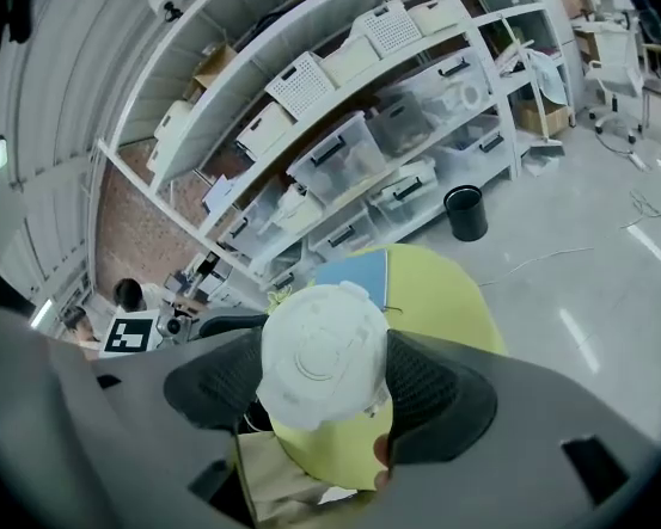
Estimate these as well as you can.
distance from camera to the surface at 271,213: 105cm
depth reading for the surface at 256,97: 93cm
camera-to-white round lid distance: 9cm
